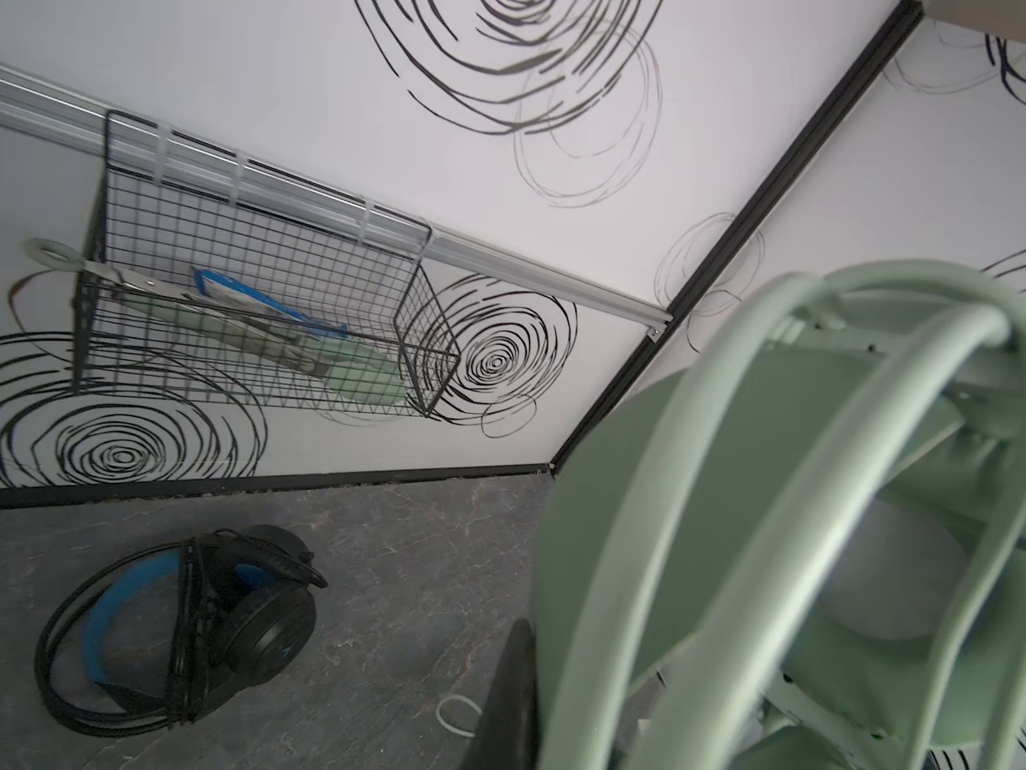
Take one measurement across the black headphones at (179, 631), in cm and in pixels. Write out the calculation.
Real span ≈ 18.1 cm
Opposite edges: (140, 552), (217, 706)
Span in pixels = √((217 − 140)² + (706 − 552)²) = 172 px
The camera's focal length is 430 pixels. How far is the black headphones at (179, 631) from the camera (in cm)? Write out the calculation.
Distance from the camera = focal length × real span / span in pixels = 430 × 18.1 / 172 = 45.3 cm
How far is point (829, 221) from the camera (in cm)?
67.6
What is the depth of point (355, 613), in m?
0.57
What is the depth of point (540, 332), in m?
0.74
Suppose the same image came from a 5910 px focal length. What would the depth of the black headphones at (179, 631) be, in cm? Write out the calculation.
Distance from the camera = focal length × real span / span in pixels = 5910 × 18.1 / 172 = 621.9 cm
